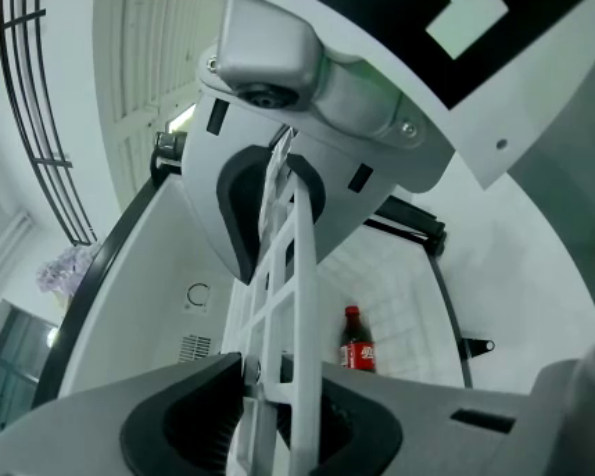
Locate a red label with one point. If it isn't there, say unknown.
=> (361, 355)
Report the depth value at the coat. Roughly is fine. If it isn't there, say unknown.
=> unknown
